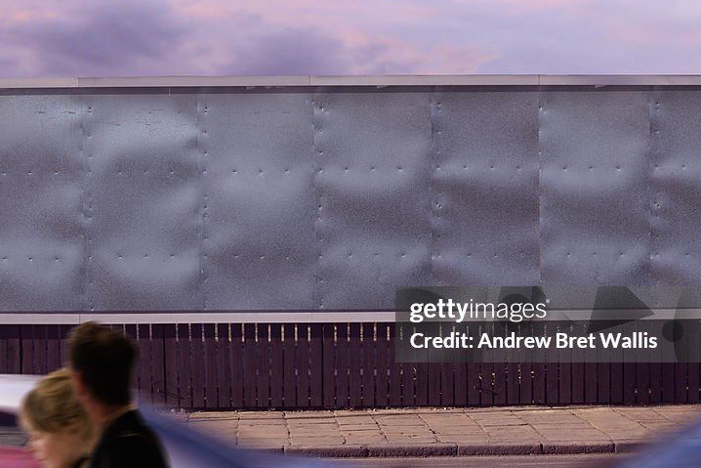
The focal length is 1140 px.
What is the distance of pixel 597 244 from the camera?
16.2 meters

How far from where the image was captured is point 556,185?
16.3 m

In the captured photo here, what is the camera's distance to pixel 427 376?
1600cm

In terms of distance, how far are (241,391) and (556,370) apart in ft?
14.5

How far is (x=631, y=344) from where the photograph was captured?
16293 mm

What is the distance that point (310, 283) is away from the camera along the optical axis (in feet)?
51.6

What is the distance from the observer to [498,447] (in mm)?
12372

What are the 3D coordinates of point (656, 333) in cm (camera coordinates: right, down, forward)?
(433, 141, 1639)

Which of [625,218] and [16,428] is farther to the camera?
[625,218]

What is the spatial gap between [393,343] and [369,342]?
0.34m

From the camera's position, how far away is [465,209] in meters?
16.1

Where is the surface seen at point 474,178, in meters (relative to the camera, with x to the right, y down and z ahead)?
(1.74, -0.78, 16.12)

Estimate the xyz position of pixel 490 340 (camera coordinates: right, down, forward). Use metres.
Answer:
(1.96, 1.49, 16.10)

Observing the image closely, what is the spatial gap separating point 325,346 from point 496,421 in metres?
2.66

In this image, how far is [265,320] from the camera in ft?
51.2

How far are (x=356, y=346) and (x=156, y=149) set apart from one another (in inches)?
154

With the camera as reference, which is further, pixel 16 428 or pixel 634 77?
pixel 634 77

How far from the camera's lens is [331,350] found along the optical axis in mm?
15825

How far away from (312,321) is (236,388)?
1441 mm

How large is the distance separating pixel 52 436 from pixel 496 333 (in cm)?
1324

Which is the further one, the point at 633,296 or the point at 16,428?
the point at 633,296
